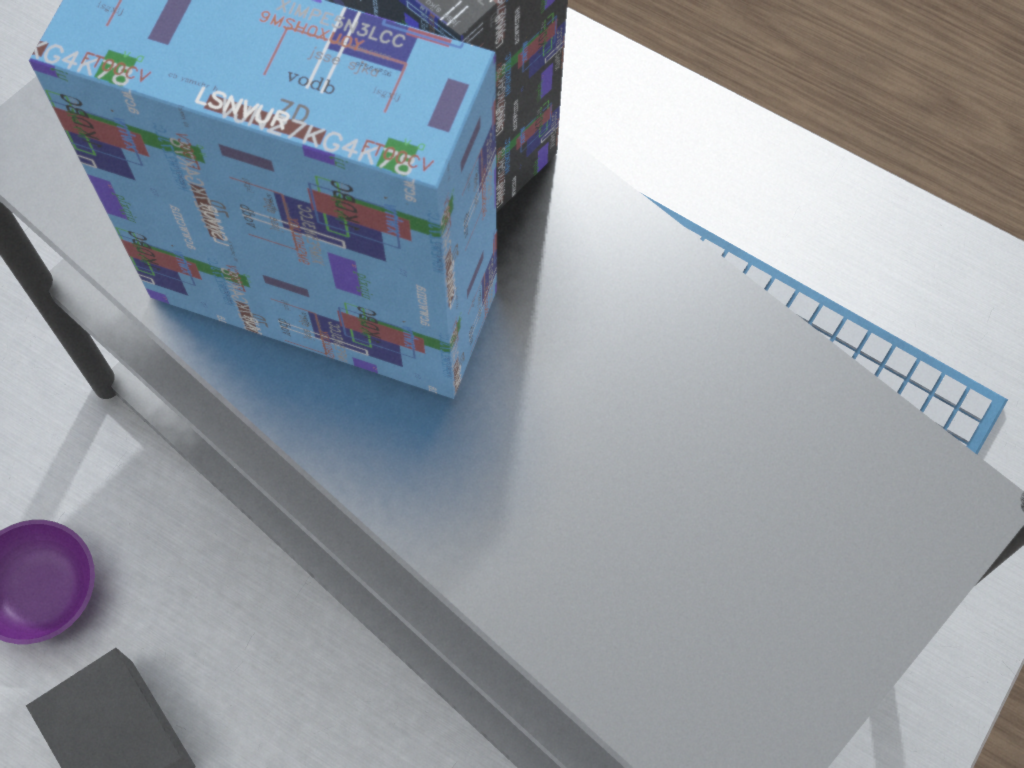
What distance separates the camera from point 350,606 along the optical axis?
948 mm

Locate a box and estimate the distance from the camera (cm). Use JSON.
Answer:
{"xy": [107, 720], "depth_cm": 89.2}

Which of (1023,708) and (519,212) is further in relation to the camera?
(1023,708)

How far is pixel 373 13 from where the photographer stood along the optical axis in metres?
0.598

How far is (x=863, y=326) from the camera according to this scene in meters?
1.027

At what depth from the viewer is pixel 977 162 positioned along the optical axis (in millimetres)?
1825

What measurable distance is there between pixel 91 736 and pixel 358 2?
0.503 m

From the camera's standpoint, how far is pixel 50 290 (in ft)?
2.838

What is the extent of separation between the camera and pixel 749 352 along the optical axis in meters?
0.690

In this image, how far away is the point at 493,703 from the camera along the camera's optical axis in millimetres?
787

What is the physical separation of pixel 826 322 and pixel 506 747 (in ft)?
1.194

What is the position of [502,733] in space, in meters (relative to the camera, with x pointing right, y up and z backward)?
(-0.006, -0.217, -0.919)

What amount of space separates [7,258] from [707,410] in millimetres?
404

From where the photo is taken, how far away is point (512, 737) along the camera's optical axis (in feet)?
3.013

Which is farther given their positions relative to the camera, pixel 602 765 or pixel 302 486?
pixel 302 486

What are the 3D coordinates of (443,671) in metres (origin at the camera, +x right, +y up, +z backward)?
(-0.043, -0.181, -0.933)

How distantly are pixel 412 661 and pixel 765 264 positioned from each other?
0.371 m
